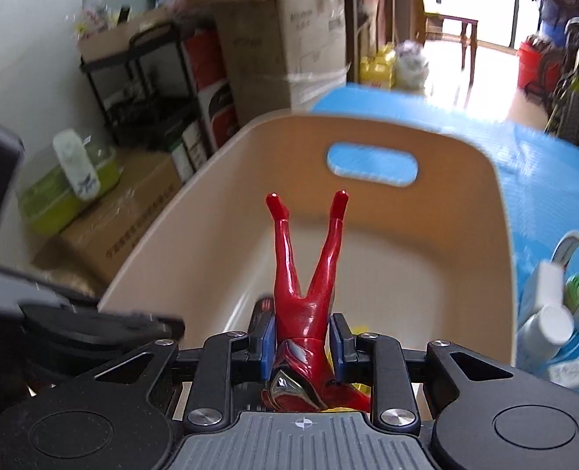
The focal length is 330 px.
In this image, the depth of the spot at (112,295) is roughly 6.4 in.
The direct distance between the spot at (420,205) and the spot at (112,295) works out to 9.9 in.
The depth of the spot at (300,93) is 37.4 in.
